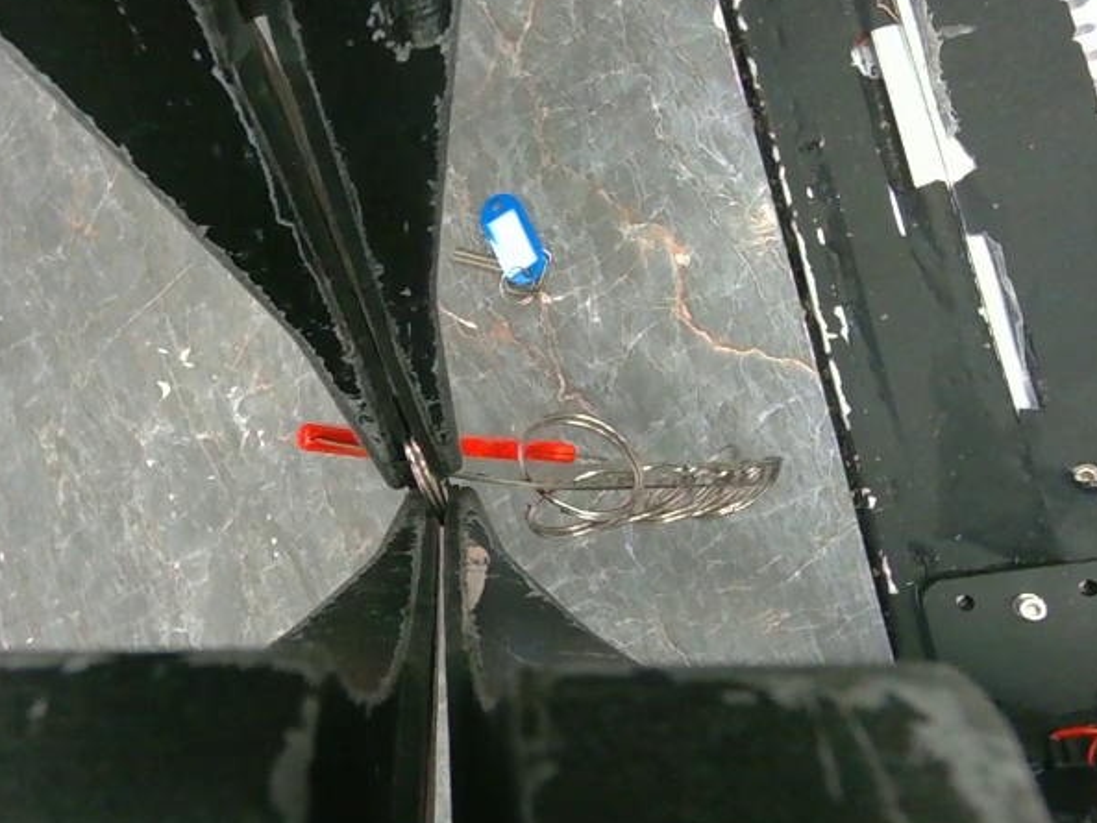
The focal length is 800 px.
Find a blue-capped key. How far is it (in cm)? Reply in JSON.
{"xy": [509, 245], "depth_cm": 39.0}
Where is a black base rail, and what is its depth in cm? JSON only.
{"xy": [951, 328], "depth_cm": 31.6}
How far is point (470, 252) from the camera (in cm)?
40.2
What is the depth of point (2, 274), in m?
0.540
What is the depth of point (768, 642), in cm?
34.2
